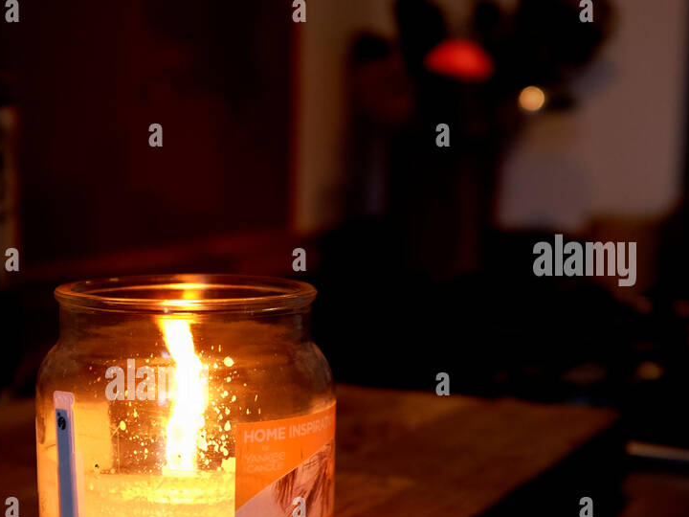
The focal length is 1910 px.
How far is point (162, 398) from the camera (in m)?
0.523
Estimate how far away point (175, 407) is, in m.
0.523
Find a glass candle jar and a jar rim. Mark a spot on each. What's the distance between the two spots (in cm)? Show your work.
Glass candle jar: at (186, 439), depth ≈ 52.3 cm
Jar rim: at (181, 299), depth ≈ 55.4 cm
Difference in the image plane ≈ 4.1 cm
Depth difference = 55.4 - 52.3 = 3.1 cm
Straight-line distance = √(difference in the image plane² + depth difference²) = √(4.1² + 3.1²) = 5.1 cm
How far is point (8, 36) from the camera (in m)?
1.054
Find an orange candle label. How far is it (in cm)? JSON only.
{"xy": [284, 492], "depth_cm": 52.4}
